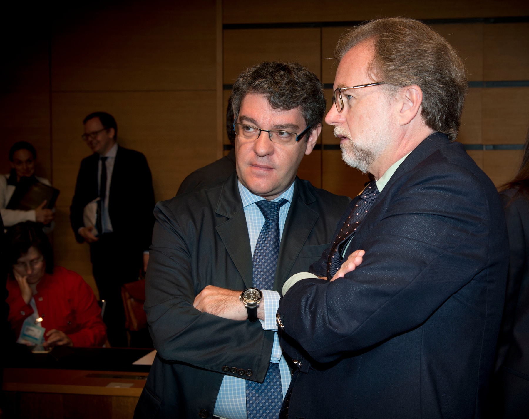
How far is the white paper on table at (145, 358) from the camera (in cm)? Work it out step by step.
Edge pixels: (132, 364), (156, 349)
Actual size ≈ 13.7 cm
Size in the image = sqrt((156 - 132)^2 + (364 - 349)^2) = 28 px
Focal length ≈ 450 px
Distance = focal length * actual size / size in the image = 450 * 13.7 / 28 = 220.2 cm
